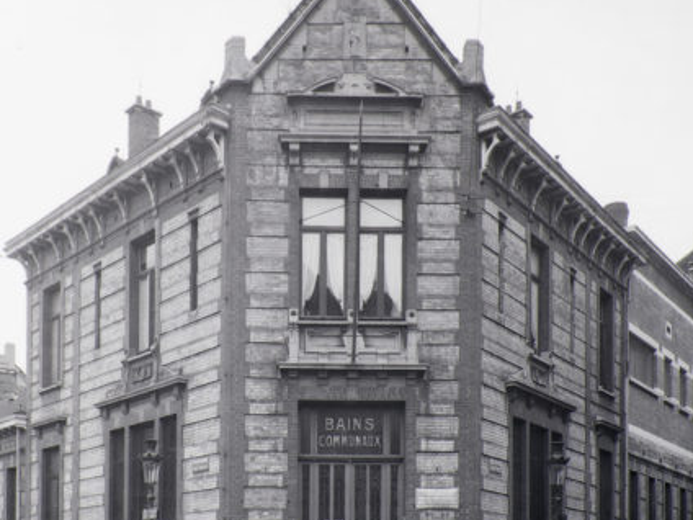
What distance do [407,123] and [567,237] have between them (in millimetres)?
6146

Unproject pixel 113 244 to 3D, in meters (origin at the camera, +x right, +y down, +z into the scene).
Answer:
(-5.08, -0.33, 24.24)

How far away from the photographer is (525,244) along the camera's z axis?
2255 centimetres

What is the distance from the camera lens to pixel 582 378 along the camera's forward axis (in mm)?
25188

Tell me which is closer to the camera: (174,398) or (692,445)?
(174,398)

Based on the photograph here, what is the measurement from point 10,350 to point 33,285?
26.2 meters

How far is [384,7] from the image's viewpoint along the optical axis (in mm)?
20862

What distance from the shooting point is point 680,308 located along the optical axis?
1328 inches

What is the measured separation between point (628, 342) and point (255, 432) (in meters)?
12.7

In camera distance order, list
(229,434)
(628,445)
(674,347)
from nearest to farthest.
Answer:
(229,434) < (628,445) < (674,347)

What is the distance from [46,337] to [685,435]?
18527 millimetres

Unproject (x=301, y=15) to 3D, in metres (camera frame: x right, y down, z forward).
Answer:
(-0.83, -4.34, 20.61)

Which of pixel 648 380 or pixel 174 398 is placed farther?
pixel 648 380

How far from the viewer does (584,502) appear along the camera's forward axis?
80.5 feet

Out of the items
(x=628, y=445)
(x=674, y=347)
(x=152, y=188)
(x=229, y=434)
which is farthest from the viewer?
(x=674, y=347)

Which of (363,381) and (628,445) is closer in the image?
(363,381)

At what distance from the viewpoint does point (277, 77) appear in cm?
2046

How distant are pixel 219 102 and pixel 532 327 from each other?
7.60 meters

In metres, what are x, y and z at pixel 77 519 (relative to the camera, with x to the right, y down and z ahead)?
(-5.98, 5.75, 24.16)

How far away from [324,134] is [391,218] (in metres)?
1.90

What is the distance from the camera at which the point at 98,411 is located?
23.8 meters

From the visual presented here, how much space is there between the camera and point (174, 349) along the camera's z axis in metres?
21.3

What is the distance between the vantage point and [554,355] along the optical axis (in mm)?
23653
